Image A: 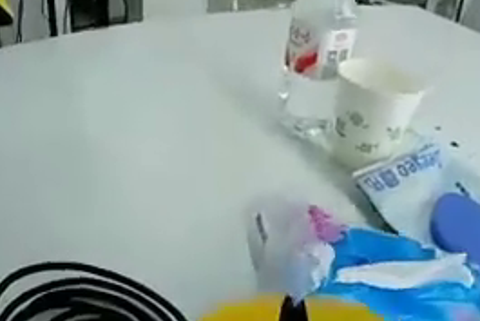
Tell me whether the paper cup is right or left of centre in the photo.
right
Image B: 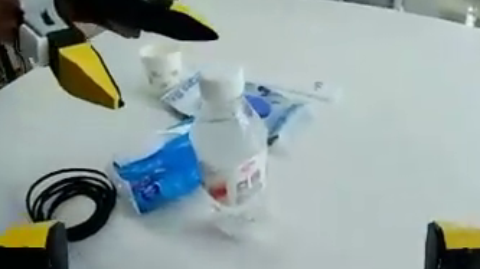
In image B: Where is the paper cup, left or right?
left
